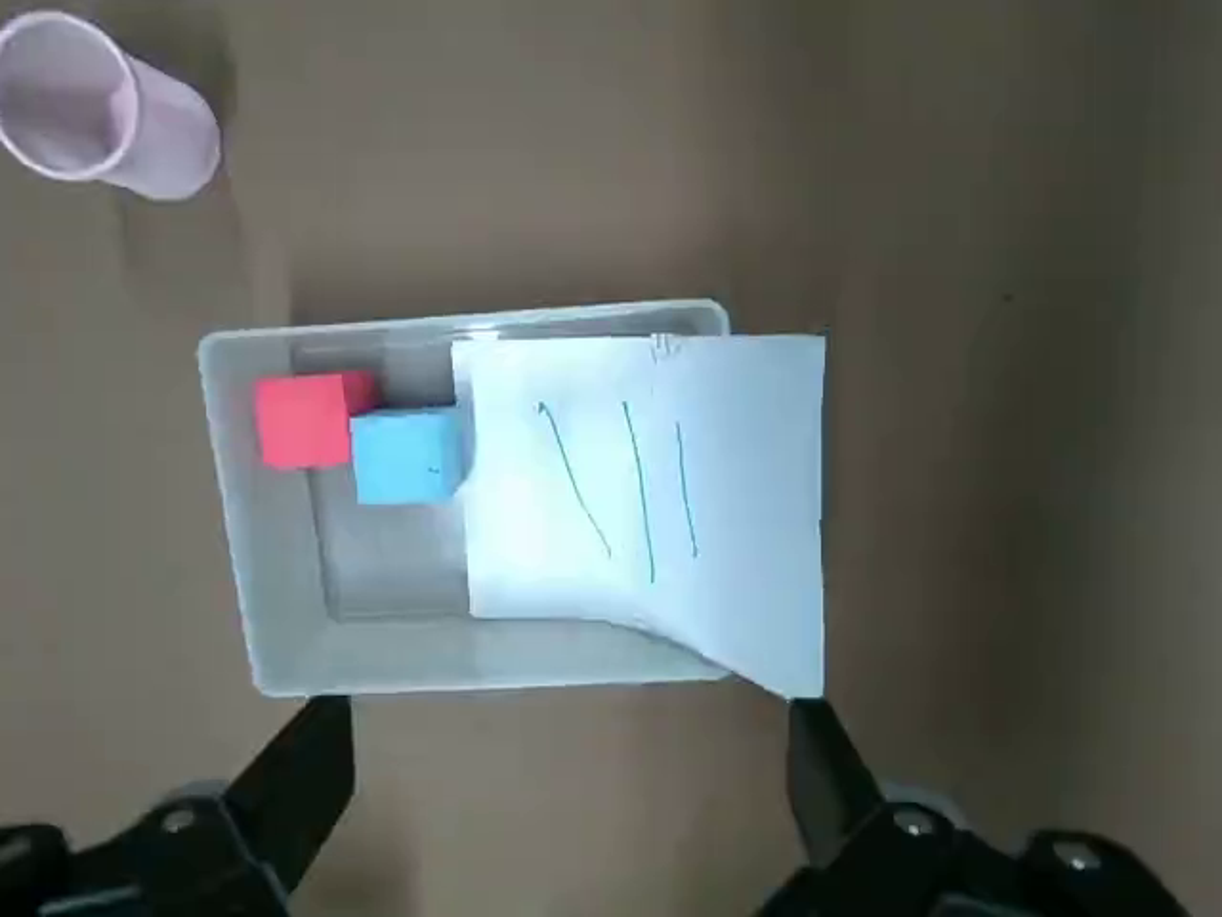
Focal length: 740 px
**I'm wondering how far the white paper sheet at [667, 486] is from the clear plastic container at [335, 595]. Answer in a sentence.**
It's about 27.7 centimeters.

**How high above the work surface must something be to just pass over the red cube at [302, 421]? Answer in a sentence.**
It reaches 6.4 centimeters.

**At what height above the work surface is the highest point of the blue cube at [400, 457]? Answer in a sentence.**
Its top is 6.5 centimeters up.

